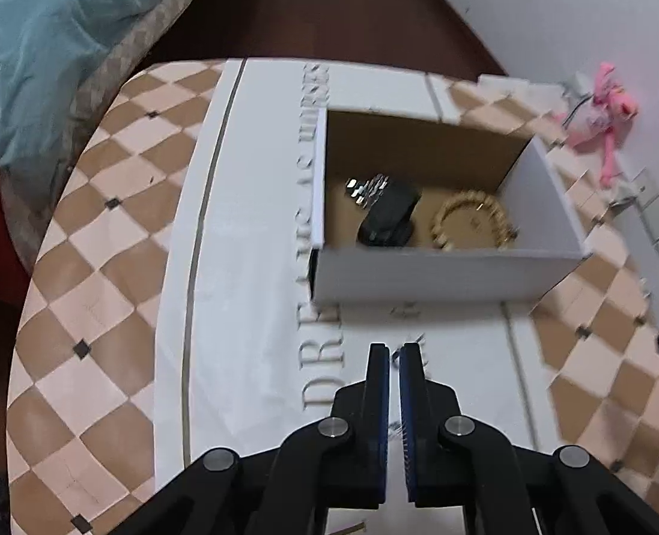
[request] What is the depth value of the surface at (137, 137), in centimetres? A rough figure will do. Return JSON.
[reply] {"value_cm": 31}
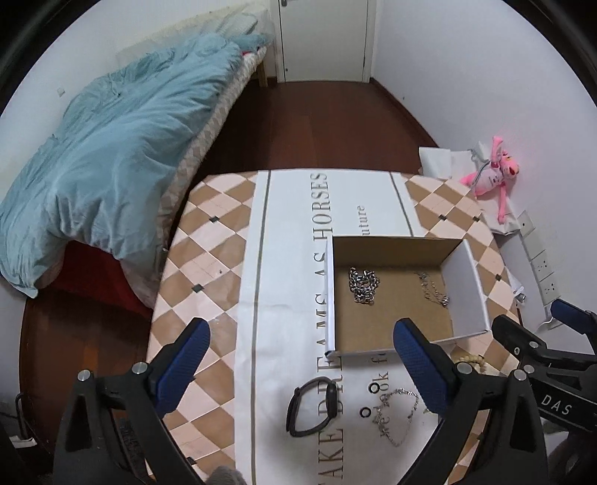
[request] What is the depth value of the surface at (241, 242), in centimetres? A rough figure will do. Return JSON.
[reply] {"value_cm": 33}
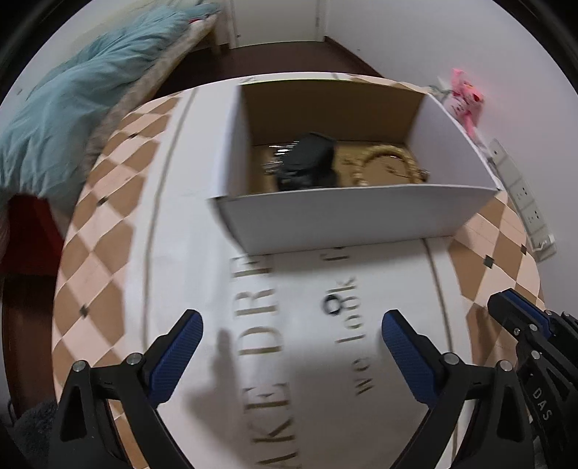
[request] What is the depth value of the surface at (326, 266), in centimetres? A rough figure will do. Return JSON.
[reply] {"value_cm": 15}
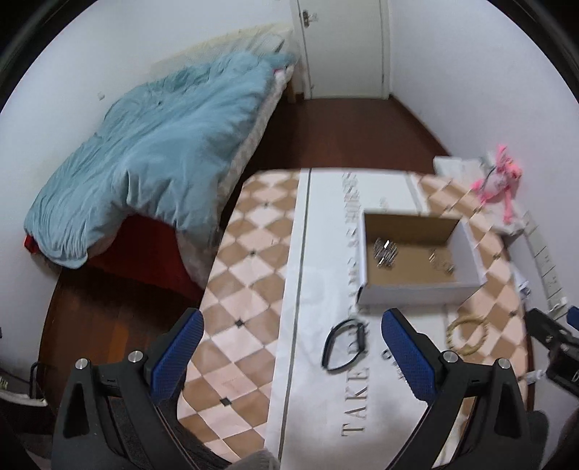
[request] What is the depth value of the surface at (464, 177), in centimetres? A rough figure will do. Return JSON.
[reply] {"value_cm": 77}
